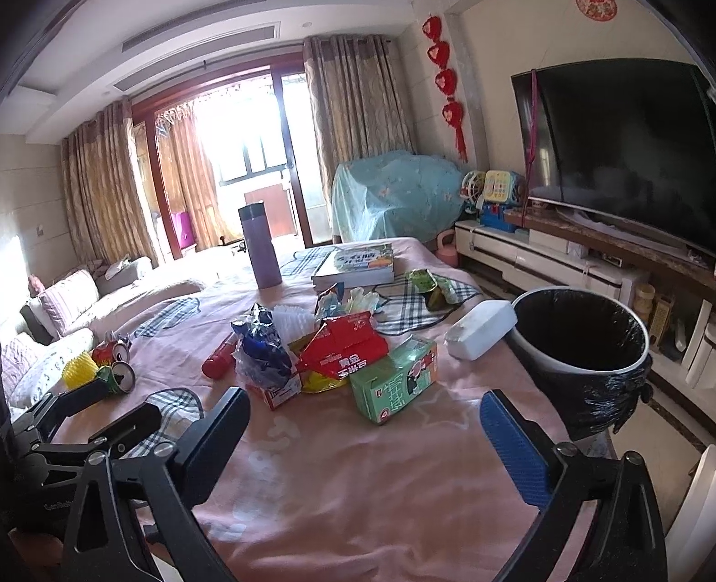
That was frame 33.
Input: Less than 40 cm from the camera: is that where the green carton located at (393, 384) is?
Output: Yes
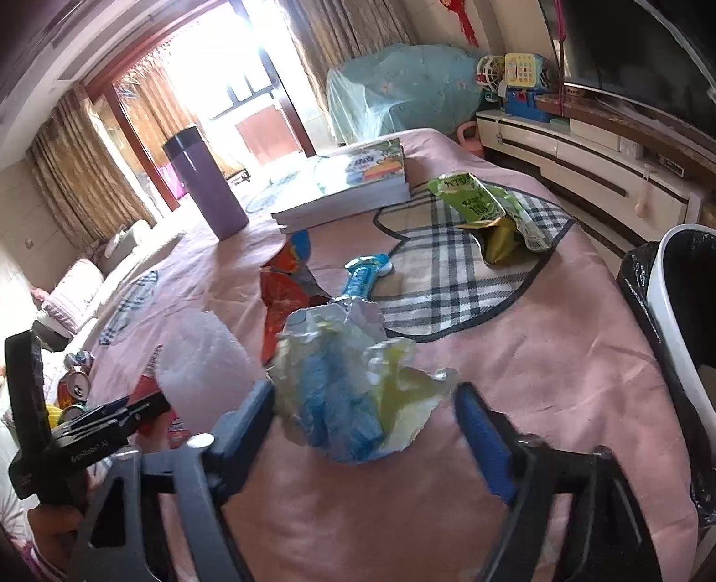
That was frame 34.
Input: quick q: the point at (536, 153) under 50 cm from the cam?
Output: No
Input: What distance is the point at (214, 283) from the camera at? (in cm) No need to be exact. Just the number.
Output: 31
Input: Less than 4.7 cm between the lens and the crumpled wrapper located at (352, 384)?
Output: No
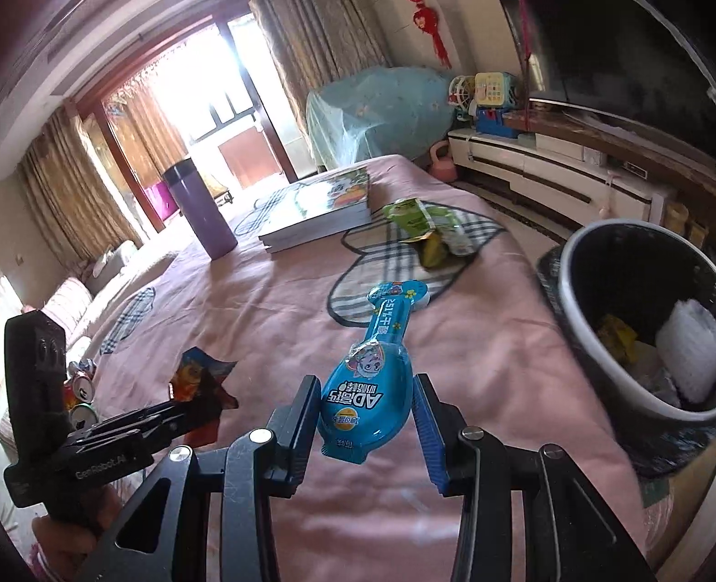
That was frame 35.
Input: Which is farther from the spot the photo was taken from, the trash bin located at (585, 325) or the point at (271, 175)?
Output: point at (271, 175)
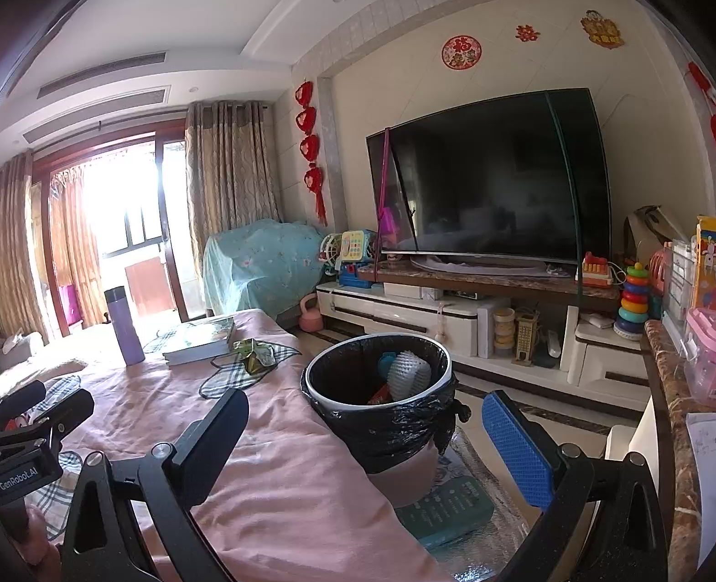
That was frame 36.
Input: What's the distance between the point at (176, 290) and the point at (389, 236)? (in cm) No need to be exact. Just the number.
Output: 209
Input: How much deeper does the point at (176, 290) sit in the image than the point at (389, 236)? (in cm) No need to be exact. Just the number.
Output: 73
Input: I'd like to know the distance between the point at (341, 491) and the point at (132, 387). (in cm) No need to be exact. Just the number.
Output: 48
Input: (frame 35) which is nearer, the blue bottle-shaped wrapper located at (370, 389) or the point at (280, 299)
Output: blue bottle-shaped wrapper located at (370, 389)
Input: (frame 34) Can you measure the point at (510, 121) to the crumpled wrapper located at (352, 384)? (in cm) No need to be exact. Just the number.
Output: 140
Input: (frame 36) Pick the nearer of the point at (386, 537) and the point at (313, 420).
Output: point at (386, 537)
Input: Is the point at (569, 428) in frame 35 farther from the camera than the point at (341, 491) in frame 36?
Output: No
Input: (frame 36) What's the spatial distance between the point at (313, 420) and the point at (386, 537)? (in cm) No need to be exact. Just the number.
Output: 17
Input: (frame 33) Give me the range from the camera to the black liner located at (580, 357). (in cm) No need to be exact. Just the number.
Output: 32
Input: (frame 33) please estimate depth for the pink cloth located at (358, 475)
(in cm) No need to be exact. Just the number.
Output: 18
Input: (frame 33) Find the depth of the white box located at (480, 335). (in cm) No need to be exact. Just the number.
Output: 27
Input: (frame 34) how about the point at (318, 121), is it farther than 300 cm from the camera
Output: No
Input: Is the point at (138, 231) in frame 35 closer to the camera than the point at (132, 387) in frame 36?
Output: No
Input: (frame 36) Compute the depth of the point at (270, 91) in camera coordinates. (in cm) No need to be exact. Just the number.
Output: 222
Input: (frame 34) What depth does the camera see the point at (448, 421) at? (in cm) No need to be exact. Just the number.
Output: 12
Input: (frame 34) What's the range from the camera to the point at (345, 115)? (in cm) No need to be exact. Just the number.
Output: 168
